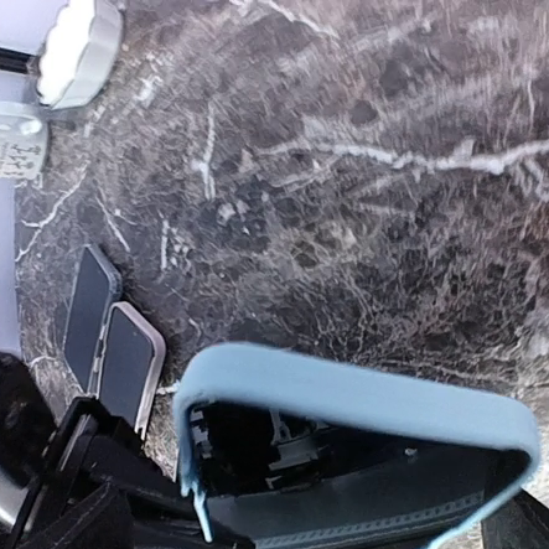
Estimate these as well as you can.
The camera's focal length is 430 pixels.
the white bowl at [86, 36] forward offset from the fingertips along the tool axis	327mm.
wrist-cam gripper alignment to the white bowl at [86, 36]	Left by 212mm, then up by 177mm.
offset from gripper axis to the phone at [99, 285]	Left by 189mm, then down by 55mm.
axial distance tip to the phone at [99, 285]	261mm.
